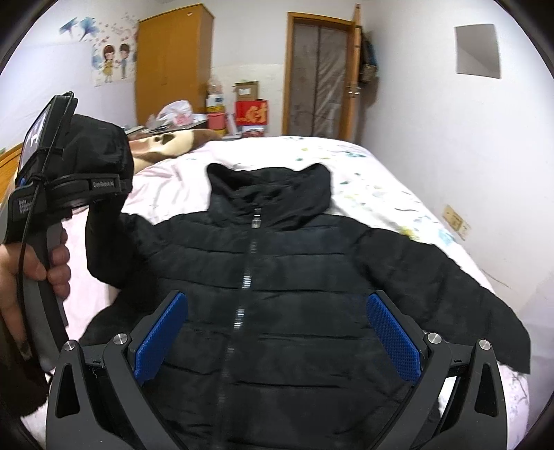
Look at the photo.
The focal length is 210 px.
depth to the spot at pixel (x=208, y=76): 198.9 centimeters
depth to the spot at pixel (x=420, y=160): 127.0 centimeters
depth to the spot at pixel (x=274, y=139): 109.9 centimeters
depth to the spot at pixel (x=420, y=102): 110.5 centimeters
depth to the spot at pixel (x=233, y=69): 206.1 centimeters
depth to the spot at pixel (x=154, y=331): 7.1 centimeters
